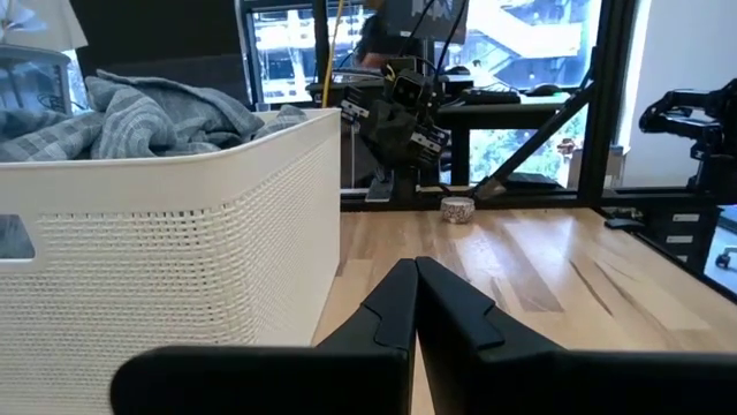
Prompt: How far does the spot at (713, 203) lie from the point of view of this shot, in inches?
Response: approx. 29.3 inches

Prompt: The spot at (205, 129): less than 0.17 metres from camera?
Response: no

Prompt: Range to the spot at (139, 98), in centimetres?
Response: approx. 28.1 centimetres

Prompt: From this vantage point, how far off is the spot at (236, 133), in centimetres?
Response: approx. 39.2 centimetres

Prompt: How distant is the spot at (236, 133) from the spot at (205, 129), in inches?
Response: approx. 1.5 inches

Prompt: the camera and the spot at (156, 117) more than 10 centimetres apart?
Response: yes

